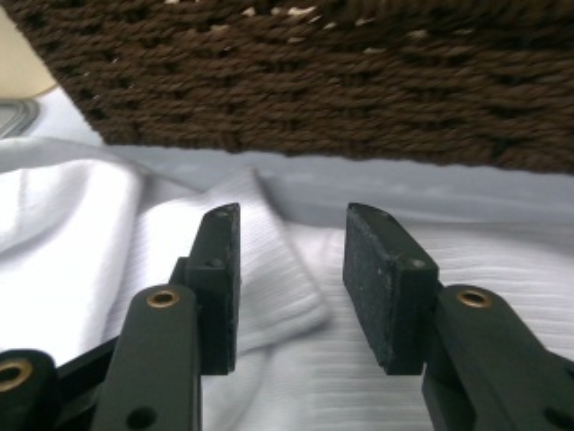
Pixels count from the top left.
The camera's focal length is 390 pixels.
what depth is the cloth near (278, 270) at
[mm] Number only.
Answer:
103
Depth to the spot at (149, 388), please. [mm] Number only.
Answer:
48
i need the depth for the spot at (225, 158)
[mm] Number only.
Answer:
173
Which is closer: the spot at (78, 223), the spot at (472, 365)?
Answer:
spot at (472, 365)
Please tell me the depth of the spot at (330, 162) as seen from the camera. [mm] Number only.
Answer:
157
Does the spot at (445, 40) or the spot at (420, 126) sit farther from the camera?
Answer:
spot at (420, 126)
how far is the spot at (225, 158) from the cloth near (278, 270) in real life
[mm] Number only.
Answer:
85
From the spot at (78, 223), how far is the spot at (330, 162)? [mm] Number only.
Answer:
98
